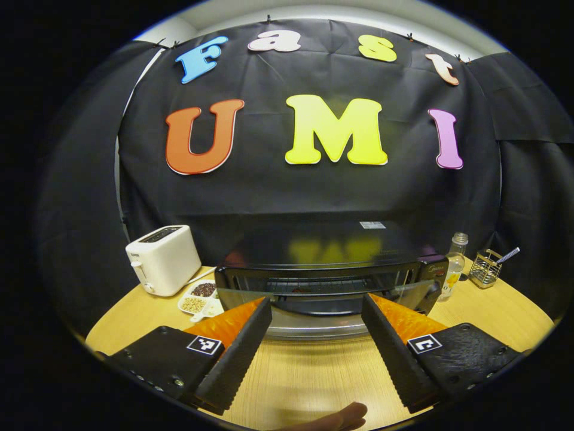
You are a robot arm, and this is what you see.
<question>Tell me how far into the scene the white toaster at pixel [162, 260] sits, measured from the camera.</question>
<answer>approximately 0.375 metres</answer>
<question>what is distance of the divided snack dish at pixel [201, 298] to the camera</question>
<answer>approximately 0.384 metres</answer>
<question>Estimate depth: the spot at pixel [423, 209].</question>
<answer>approximately 0.570 metres</answer>
<question>what depth is the black electric oven at pixel [326, 248] at</question>
<answer>approximately 0.266 metres</answer>
<question>Is the distance from the camera to the spot at pixel [252, 136] smaller than the distance from the camera to the spot at pixel [412, 343]?</question>
<answer>no</answer>
